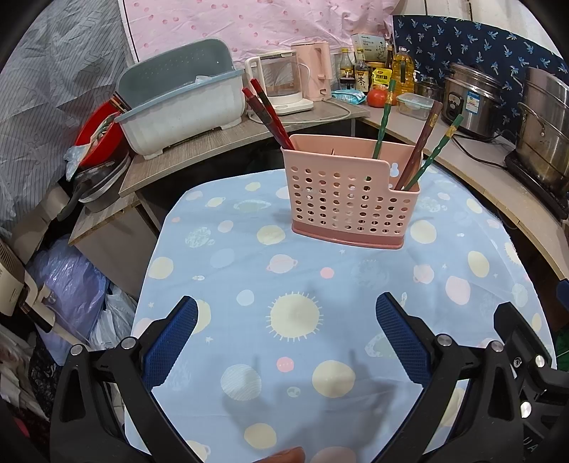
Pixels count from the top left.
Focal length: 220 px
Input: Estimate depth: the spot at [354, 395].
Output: I'd say 18 centimeters.
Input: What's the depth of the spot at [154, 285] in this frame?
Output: Its depth is about 30 centimeters.
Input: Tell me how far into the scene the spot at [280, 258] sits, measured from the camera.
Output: Close to 33 centimeters.
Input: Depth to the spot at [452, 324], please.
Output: I'd estimate 21 centimeters.
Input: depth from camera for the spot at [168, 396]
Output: 19 centimeters or so.
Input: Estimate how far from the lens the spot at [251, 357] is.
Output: 23 centimeters or so.
